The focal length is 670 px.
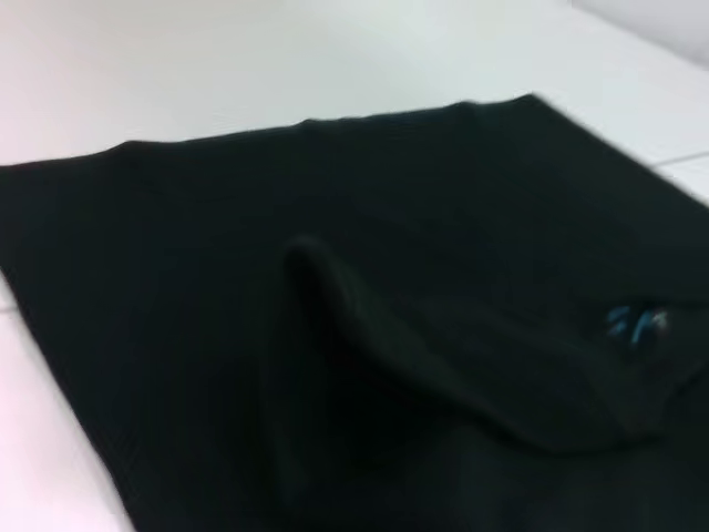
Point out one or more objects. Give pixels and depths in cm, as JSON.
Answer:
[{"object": "bluish neck label", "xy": [637, 324], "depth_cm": 40.1}]

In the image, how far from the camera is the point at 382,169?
49.3cm

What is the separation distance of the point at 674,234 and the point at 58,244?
41.4 cm

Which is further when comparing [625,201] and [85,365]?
[625,201]

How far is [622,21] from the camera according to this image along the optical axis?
98.2cm

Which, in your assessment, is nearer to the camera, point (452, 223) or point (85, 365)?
point (85, 365)

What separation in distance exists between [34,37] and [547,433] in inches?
20.05

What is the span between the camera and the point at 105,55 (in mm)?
562

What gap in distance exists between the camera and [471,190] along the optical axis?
1.620ft

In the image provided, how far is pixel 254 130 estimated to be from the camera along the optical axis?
0.503 metres

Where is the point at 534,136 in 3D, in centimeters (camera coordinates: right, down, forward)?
(16.3, -11.6, 59.0)

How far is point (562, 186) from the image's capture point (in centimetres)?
52.4

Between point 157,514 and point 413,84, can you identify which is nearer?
point 157,514

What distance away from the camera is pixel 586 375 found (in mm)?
355

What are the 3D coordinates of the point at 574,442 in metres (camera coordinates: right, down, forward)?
(0.108, 0.082, 0.324)

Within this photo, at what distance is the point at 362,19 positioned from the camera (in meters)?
0.768

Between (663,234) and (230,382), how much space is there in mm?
347

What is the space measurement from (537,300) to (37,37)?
459 mm
